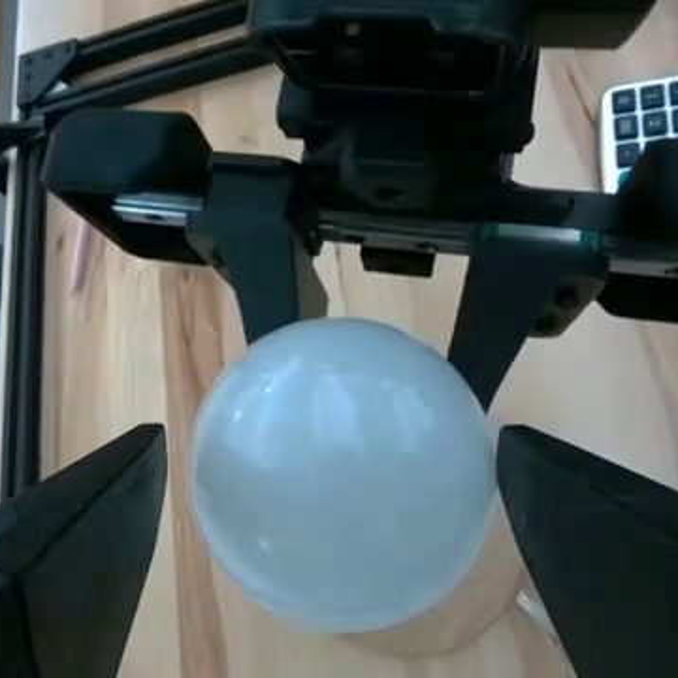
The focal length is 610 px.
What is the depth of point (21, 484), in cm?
43.7
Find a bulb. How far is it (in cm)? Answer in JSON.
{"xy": [341, 464], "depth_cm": 11.1}
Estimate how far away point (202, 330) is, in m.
0.45
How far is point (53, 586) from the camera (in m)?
0.06
